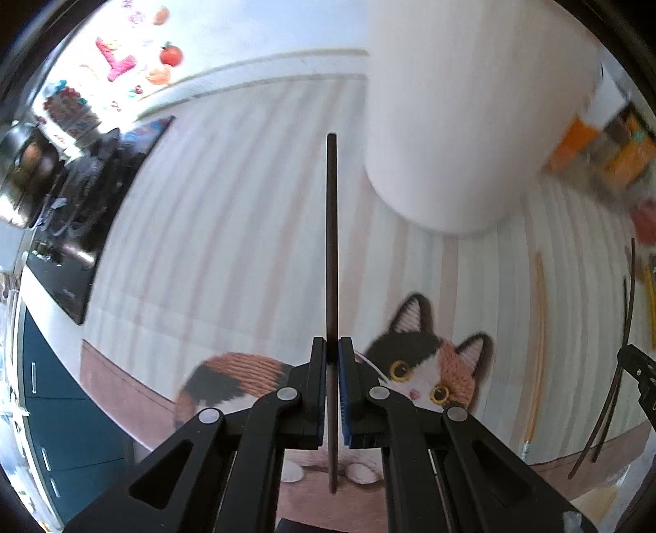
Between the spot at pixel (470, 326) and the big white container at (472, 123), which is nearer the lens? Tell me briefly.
The big white container at (472, 123) is the nearer one.

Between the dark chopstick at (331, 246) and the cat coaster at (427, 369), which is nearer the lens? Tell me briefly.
The dark chopstick is the nearer one.

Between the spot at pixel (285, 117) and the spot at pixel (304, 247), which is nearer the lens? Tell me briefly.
The spot at pixel (304, 247) is the nearer one.

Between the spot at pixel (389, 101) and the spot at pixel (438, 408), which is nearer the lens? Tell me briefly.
The spot at pixel (389, 101) is the nearer one.

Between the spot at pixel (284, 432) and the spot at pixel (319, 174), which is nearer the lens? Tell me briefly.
The spot at pixel (284, 432) is the nearer one.

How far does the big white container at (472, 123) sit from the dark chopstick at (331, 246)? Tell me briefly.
Approximately 11.0cm.

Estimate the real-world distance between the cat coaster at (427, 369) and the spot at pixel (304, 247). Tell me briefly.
About 15.6cm apart.

